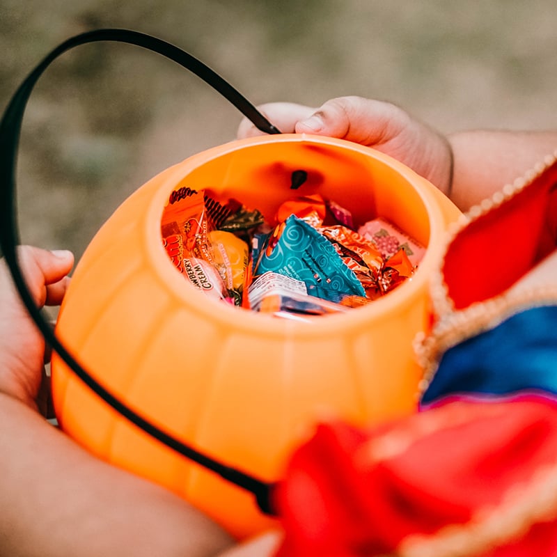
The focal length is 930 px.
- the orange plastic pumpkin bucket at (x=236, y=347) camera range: 15.1 inches
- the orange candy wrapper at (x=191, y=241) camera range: 19.0 inches
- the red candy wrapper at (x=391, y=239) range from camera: 19.2 inches
